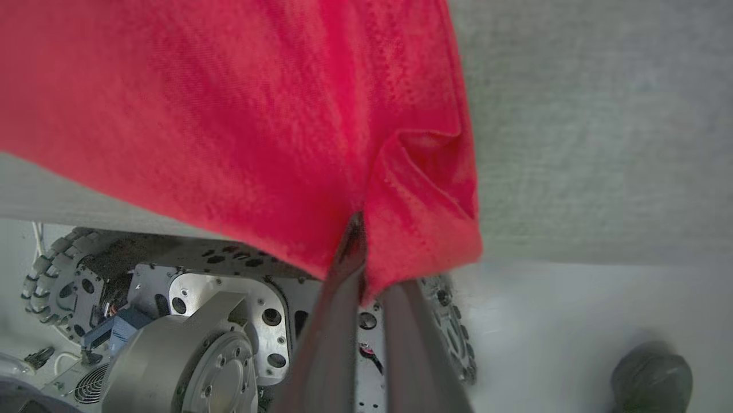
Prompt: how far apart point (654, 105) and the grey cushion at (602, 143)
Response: 0.6 inches

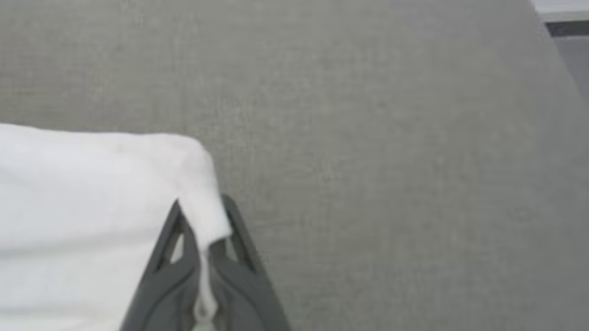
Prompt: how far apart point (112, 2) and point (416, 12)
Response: 8.8 inches

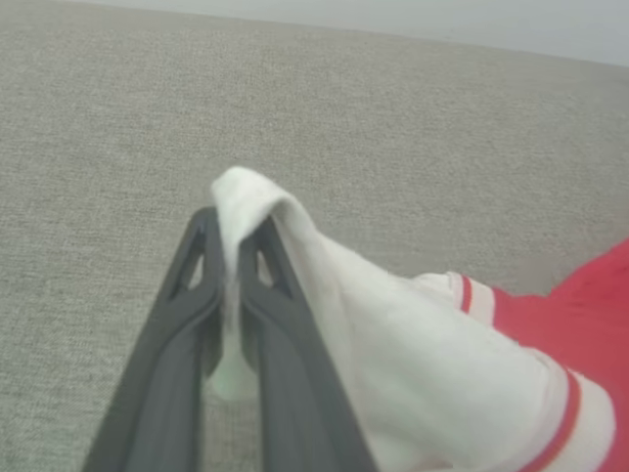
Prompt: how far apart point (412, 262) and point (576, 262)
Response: 3.4 inches

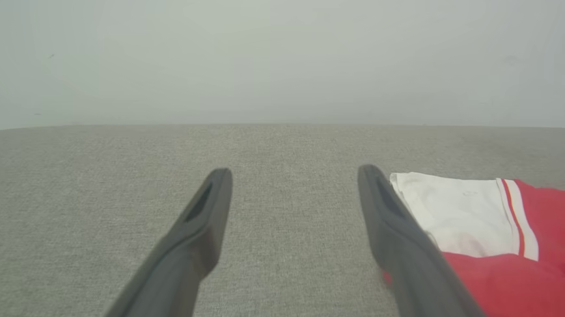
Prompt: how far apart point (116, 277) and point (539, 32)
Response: 31.3 inches

